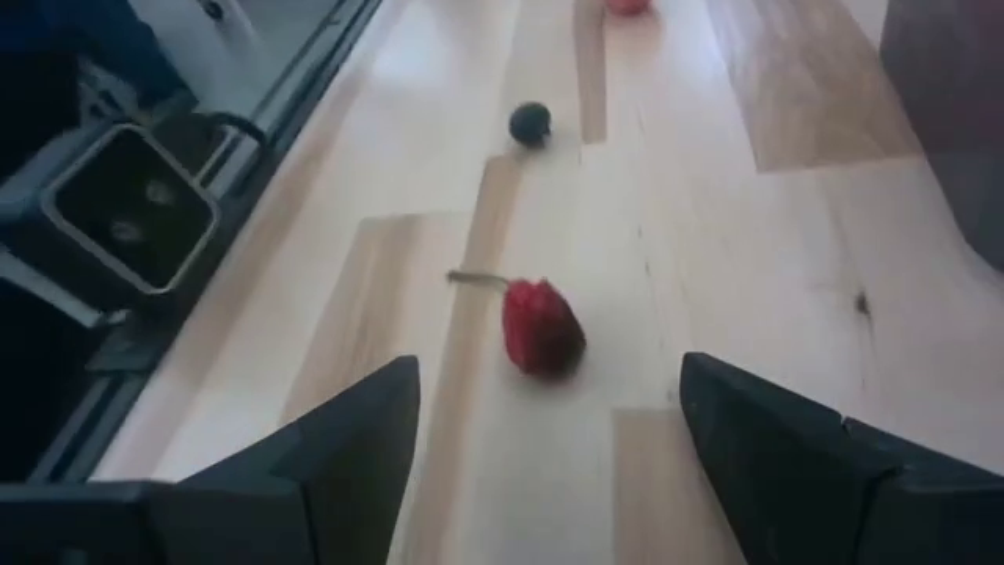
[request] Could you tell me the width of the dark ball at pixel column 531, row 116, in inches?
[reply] about 0.5 in
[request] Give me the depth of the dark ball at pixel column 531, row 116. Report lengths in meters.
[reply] about 0.176 m
